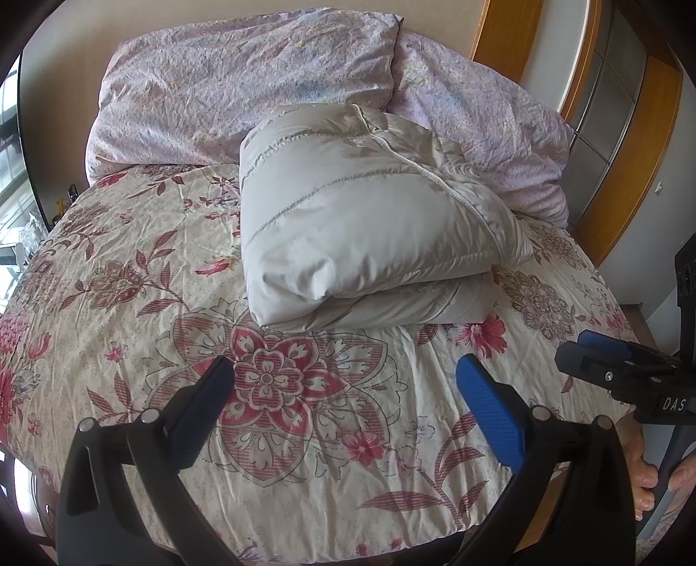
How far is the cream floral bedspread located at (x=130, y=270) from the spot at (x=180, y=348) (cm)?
12.7
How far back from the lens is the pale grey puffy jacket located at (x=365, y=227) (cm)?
17.8
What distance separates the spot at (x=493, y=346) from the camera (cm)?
24.8
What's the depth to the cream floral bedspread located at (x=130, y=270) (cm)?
22.3
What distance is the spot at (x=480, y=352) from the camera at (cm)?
23.9
